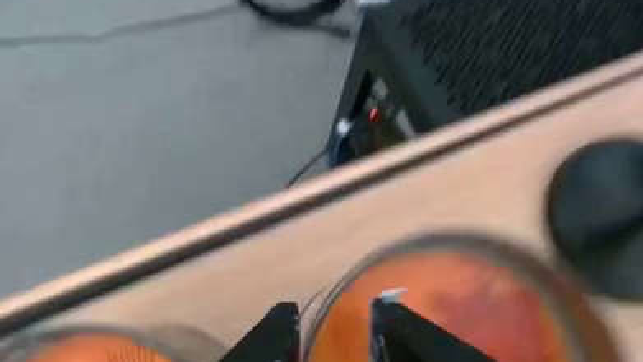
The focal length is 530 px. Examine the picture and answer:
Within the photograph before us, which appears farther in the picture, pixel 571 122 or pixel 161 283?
pixel 571 122

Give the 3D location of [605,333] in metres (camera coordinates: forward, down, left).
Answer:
(0.212, 0.060, -0.111)

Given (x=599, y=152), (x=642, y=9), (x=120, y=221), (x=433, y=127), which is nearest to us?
(x=599, y=152)

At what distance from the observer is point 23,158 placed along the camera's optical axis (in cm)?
122.6

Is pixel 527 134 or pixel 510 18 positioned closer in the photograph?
pixel 527 134

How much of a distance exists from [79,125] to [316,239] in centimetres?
121.5

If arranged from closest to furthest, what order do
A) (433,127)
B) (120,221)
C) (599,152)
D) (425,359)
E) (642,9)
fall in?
(425,359)
(599,152)
(433,127)
(642,9)
(120,221)

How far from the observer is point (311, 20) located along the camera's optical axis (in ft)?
4.572

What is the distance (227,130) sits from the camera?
1294 millimetres

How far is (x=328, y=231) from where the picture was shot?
21.1 cm

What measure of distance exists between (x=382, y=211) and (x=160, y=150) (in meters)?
1.130

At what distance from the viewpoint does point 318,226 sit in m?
0.212

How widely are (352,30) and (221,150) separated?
1.508 ft

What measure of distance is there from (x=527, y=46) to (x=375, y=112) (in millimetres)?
244

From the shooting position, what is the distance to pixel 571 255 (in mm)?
214

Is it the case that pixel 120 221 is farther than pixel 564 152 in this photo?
Yes

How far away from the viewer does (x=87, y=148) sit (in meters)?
1.249

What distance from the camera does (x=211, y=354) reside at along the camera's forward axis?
0.633ft

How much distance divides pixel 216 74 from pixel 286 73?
0.176m

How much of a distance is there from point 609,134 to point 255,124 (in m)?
1.114

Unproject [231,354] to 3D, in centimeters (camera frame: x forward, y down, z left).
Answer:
(7.7, 2.6, 1.4)

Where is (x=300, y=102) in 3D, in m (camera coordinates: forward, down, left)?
(1.333, -0.190, 0.056)

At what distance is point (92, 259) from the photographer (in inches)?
46.04
